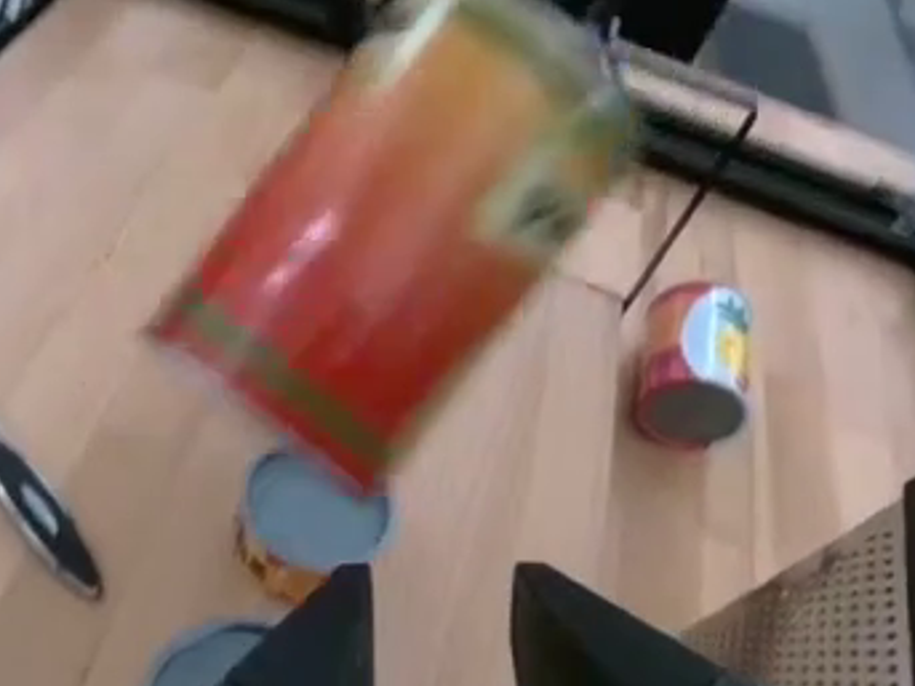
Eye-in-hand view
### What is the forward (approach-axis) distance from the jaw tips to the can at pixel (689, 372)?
14.8in.

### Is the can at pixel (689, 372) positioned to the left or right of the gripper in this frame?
Right.

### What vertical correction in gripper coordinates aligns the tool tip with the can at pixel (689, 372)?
Down 2.6in.

